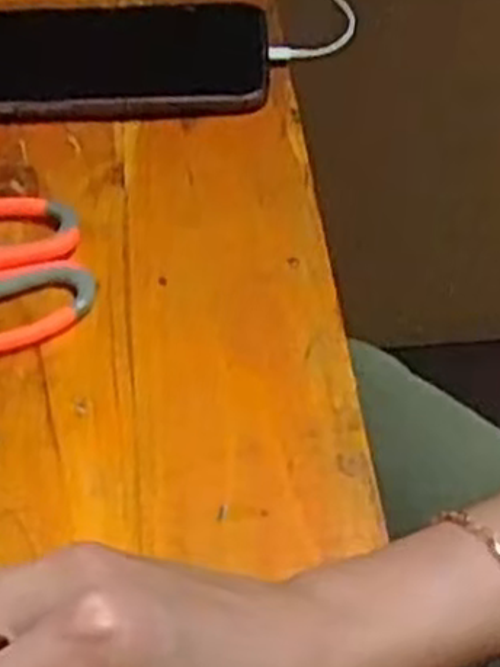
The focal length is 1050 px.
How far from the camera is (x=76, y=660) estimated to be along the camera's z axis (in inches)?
9.48

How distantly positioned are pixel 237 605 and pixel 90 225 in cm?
22.8

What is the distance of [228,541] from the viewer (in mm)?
371

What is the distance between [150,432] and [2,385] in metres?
0.064

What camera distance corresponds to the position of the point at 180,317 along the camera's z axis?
43.8 centimetres

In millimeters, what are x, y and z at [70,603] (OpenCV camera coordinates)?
(-43, 65, 248)

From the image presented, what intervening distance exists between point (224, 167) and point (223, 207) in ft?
0.089

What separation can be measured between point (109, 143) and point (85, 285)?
0.324 feet

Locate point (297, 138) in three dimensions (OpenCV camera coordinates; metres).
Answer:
(0.022, -0.092, 0.505)

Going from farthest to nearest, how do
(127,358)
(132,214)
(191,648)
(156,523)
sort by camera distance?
(132,214)
(127,358)
(156,523)
(191,648)

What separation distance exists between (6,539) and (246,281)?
0.493ft

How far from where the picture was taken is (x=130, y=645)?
246 mm

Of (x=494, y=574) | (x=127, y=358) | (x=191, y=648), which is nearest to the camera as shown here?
(x=191, y=648)

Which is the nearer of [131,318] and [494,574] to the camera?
[494,574]

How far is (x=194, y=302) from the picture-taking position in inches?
17.47

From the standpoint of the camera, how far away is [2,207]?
0.467 meters

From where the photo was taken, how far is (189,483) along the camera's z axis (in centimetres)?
38.5

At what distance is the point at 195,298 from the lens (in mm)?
445

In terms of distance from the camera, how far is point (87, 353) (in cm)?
42.5

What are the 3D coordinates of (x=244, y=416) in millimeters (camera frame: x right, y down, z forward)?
(-2, 32, 402)

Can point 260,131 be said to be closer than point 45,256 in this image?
No

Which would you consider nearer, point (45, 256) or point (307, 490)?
point (307, 490)

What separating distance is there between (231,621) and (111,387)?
158 mm
